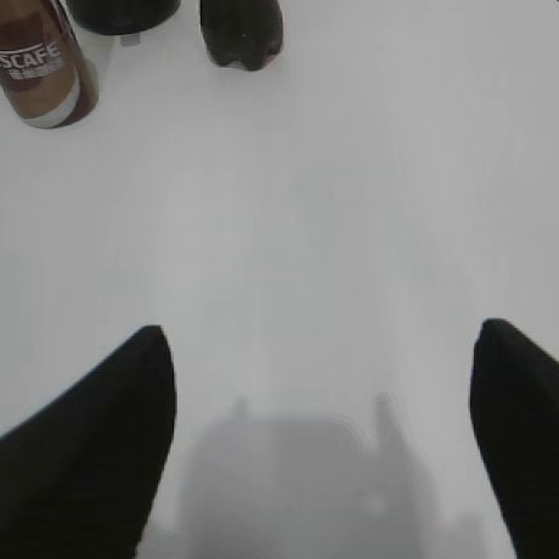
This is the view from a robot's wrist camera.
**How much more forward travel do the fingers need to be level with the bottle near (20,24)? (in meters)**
Approx. 0.246 meters.

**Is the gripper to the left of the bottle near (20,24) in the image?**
nope

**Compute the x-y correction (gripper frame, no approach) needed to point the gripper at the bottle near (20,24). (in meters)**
0.159 meters to the left, 0.048 meters up.

